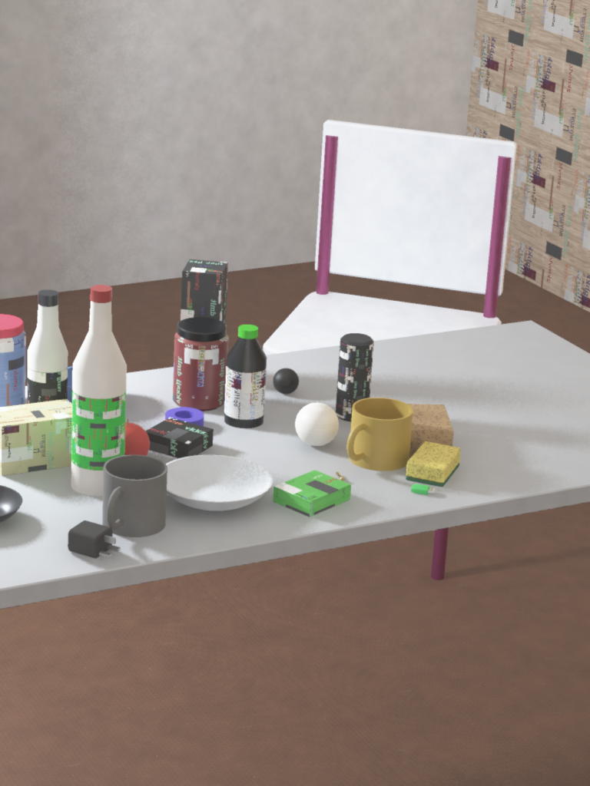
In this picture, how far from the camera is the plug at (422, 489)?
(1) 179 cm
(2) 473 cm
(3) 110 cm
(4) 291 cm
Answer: 4
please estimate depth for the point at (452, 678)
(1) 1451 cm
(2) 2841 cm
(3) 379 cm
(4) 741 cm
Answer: 3
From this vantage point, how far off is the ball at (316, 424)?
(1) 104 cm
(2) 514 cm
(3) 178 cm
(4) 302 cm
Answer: 4
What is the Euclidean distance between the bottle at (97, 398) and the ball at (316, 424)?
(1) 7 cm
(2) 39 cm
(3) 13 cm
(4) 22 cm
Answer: 2
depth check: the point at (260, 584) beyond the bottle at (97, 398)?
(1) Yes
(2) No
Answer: 1
